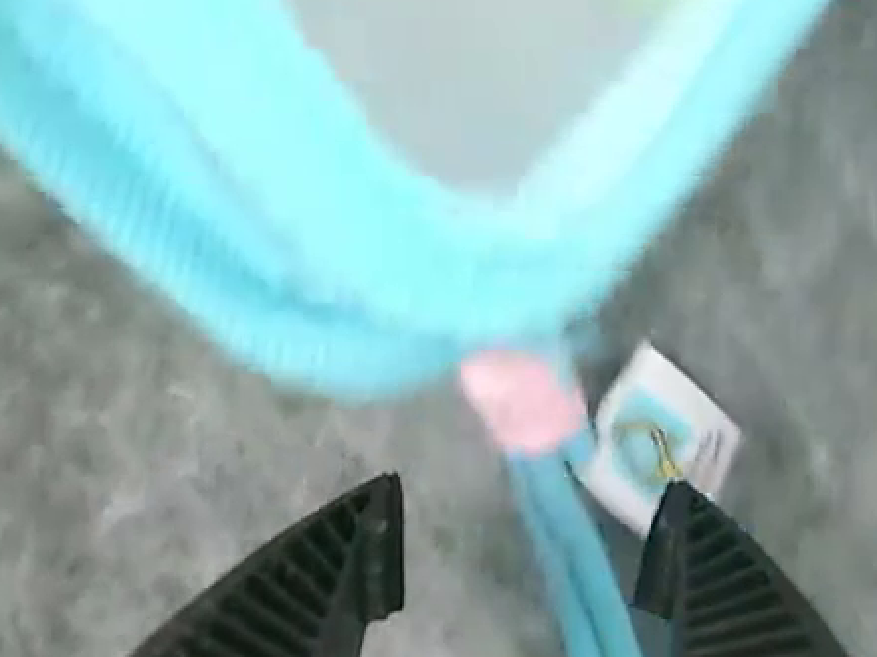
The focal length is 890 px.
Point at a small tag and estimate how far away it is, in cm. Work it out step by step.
Position in the image: (662, 430)
Edge pixels: (602, 504), (703, 393)
Size in the image = √((703 - 602)² + (504 - 393)²) = 150 px
Physical size ≈ 2.8 cm
Distance from the camera = focal length · physical size / size in the image = 890 · 2.8 / 150 = 16.6 cm
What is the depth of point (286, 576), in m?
0.11
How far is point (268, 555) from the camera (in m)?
0.11
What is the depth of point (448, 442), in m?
0.16
